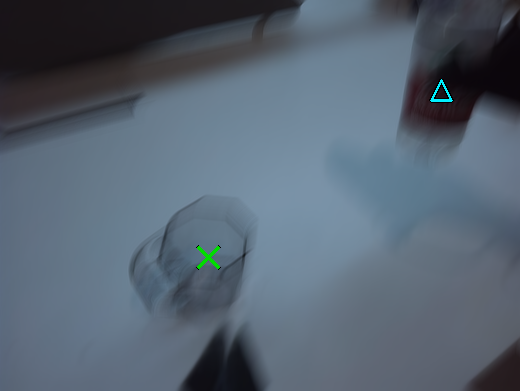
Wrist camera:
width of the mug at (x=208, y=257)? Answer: 9.8 cm
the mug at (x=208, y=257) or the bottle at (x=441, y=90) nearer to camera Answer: The bottle
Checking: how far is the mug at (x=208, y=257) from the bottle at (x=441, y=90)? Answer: 29.0 cm
